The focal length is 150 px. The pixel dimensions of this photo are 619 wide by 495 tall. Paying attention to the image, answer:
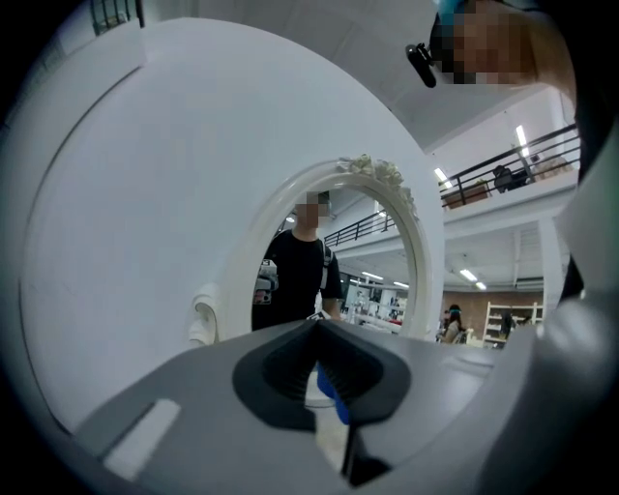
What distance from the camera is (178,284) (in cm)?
18.3

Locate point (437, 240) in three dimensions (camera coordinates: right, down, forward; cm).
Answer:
(54.2, -2.7, 51.9)

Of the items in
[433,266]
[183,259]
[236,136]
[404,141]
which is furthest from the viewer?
[404,141]

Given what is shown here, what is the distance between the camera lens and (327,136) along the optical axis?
320mm

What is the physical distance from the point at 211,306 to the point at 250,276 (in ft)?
0.241

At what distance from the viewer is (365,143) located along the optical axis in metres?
0.388

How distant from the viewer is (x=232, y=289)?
0.659 feet

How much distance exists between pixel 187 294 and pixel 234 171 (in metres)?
0.226

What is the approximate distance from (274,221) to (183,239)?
6.16 inches

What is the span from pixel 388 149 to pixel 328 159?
1.079 feet

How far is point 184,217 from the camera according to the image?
0.639 ft

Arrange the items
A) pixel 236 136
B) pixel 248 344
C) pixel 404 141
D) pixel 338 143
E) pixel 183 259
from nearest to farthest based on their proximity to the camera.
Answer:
pixel 248 344, pixel 183 259, pixel 236 136, pixel 338 143, pixel 404 141

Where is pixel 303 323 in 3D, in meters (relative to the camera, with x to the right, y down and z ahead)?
(-0.007, 0.056, 0.099)

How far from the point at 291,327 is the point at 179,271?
0.222m

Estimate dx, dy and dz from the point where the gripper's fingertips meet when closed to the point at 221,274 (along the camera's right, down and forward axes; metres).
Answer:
(-0.154, -0.009, 0.102)

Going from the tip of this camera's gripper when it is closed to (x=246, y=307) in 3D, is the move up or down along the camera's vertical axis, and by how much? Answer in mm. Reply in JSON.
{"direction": "down", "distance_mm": 43}

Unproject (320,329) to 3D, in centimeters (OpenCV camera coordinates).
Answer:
(0.6, 6.1, 9.9)

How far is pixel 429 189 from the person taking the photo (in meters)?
0.572

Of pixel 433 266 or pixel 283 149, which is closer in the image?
pixel 283 149

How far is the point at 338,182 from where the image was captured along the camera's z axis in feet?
1.024

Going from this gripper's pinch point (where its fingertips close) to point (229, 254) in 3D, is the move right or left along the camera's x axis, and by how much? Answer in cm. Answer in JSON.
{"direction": "left", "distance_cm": 14.2}

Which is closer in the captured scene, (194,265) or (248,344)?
(248,344)

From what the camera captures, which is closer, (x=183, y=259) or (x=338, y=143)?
(x=183, y=259)

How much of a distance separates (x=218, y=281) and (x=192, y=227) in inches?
3.90

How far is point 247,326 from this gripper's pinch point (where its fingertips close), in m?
0.163

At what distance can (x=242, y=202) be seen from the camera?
9.06 inches

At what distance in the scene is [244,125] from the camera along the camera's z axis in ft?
0.810
